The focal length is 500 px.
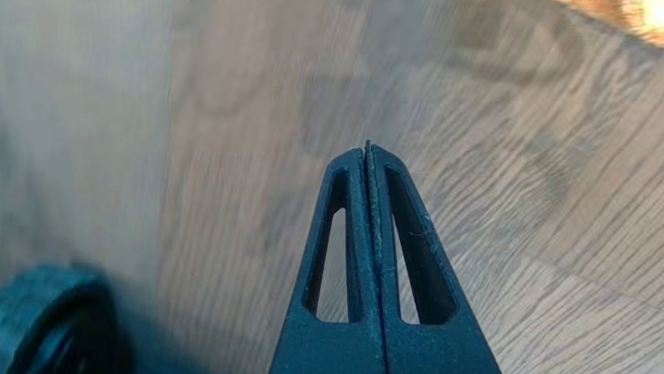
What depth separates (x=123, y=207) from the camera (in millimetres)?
394

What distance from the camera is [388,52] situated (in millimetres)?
256

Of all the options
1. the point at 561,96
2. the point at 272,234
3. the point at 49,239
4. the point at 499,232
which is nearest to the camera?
the point at 561,96

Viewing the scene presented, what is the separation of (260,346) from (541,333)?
229 mm

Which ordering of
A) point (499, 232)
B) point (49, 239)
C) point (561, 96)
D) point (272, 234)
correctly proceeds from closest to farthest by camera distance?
1. point (561, 96)
2. point (499, 232)
3. point (272, 234)
4. point (49, 239)

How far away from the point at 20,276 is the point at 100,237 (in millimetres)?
68

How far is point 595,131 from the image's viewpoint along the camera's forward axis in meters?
0.246

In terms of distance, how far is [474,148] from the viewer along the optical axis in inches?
10.65

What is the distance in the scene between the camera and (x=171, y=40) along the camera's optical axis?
0.295 metres

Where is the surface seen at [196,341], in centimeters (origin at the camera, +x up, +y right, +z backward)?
(-14.3, -12.6, -46.5)

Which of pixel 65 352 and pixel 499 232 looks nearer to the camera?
pixel 499 232

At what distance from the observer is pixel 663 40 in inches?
6.92

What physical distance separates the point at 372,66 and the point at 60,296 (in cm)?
31.5

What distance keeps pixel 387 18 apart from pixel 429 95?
45 mm

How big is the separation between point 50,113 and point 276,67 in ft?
0.631

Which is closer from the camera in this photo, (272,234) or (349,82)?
(349,82)

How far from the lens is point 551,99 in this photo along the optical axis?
0.244m

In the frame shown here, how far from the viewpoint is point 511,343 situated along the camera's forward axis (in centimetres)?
34.0

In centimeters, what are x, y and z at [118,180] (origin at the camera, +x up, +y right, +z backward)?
(0.5, -16.3, -37.8)

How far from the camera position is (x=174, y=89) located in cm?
31.4

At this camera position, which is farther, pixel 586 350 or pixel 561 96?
pixel 586 350

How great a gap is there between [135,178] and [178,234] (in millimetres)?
54

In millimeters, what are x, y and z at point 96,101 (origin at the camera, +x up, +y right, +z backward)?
(59, -162, -341)
